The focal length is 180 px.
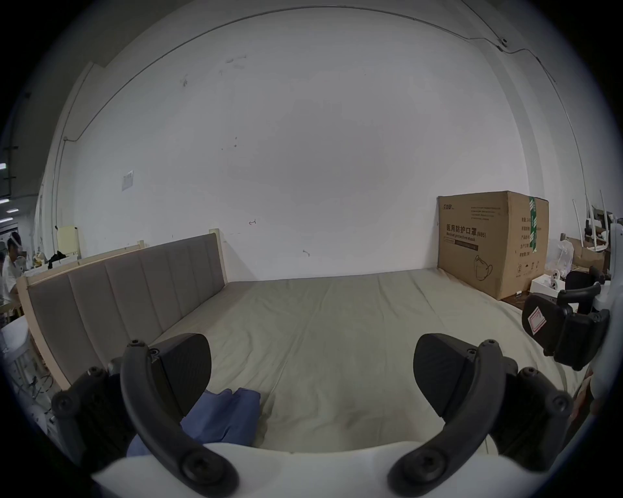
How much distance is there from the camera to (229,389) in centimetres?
33.6

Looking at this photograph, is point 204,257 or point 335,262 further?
point 335,262

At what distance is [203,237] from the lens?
3.226ft

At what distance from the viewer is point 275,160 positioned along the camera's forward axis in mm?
1063

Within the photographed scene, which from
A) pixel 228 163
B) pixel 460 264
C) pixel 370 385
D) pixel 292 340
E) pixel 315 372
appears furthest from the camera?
pixel 228 163

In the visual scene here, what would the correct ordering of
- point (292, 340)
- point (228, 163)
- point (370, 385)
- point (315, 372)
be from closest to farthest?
point (370, 385) < point (315, 372) < point (292, 340) < point (228, 163)

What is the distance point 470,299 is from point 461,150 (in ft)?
3.56

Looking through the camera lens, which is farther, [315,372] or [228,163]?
[228,163]

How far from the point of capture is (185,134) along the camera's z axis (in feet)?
3.36

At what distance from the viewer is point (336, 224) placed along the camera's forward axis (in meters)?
1.12

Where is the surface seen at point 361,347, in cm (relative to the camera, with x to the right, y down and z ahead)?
(14.8, 29.1, 48.9)

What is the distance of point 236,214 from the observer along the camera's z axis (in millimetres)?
1139

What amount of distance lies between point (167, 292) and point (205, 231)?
63.2cm

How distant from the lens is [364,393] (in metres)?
0.32

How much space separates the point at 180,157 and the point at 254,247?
947 mm

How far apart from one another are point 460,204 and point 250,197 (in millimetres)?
1290

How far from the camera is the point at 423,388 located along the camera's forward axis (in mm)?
62

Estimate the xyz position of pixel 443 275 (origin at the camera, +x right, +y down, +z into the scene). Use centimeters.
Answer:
(80.1, 15.7, 93.6)

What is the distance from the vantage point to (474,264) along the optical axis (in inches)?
28.86

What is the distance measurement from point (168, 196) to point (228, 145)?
0.63 meters

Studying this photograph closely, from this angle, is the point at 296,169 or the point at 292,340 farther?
the point at 296,169

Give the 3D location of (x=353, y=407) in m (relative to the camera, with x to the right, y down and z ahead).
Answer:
(0.088, 0.332, 0.290)

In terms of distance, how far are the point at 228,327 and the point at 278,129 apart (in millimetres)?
1158
